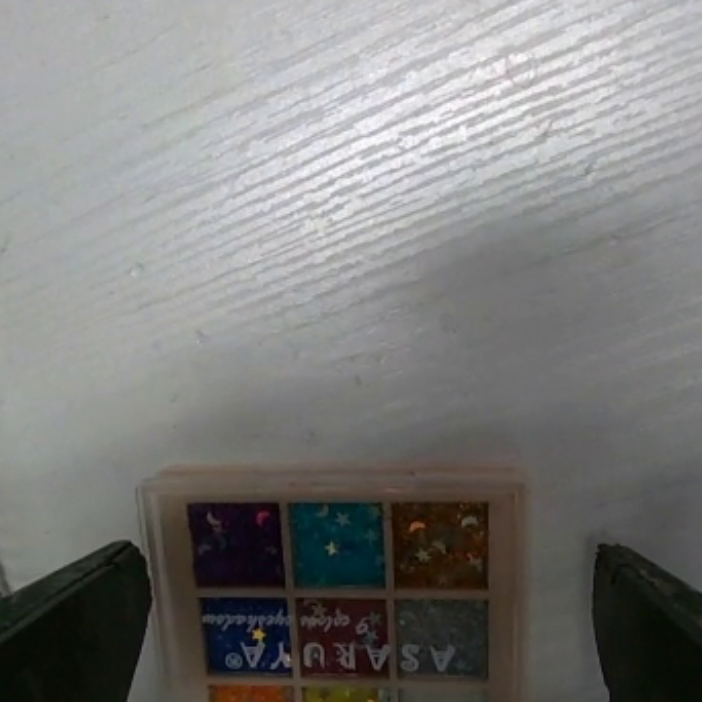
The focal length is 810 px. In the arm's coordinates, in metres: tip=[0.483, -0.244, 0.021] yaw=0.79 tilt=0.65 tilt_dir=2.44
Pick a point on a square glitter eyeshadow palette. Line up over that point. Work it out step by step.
Square glitter eyeshadow palette: pixel (339, 606)
Going straight down, the gripper lands at: (367, 557)
Error right in the picture ≈ -0.006 m
Error up in the picture ≈ -0.010 m
Picture right, in the arm's axes = (cos(yaw), sin(yaw)) = (cos(0.79), sin(0.79)) = (0.704, 0.710)
Picture up, in the arm's axes = (-sin(yaw), cos(yaw)) = (-0.710, 0.704)
Move = error right × picture right + error up × picture up = -0.006 × (0.704, 0.710) + (-0.010) × (-0.710, 0.704) = (0.003, -0.011) m
Goal = tip + move = (0.483, -0.244) + (0.003, -0.011) = (0.486, -0.255) m
Distance to move = √(0.003² + (-0.011)²) = 0.011 m
Lined up before moving (within 0.02 m)? 0.011 < 0.02, so yes
